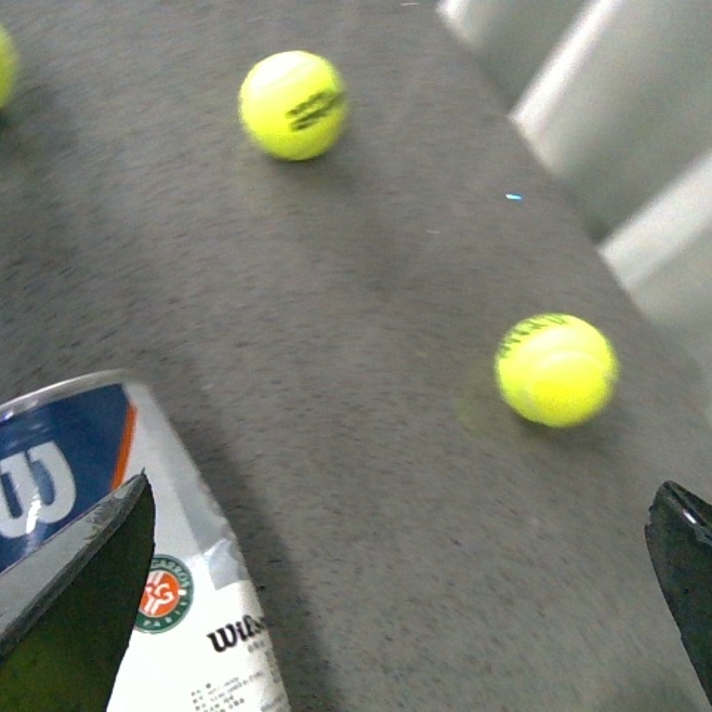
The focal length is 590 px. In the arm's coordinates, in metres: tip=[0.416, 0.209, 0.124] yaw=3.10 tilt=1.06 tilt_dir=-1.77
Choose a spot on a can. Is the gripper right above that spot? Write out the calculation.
Can: pixel (55, 448)
Where the gripper would land: (246, 609)
Offset right in the picture ≈ -0.082 m
Offset up in the picture ≈ 0.053 m
Picture right, in the arm's axes = (cos(yaw), sin(yaw)) = (cos(3.10), sin(3.10)) = (-0.999, 0.042)
Picture up, in the arm's axes = (-sin(yaw), cos(yaw)) = (-0.042, -0.999)
Move = offset right * picture right + offset up * picture up = -0.082 * (-0.999, 0.042) + 0.053 * (-0.042, -0.999) = (0.080, -0.056) m
Goal = tip + move = (0.416, 0.209) + (0.080, -0.056) = (0.496, 0.153) m
Distance to move = sqrt(0.080^2 + (-0.056)^2) = 0.098 m
Lined up (within 0.02 m)? 0.098 >= 0.02, so no
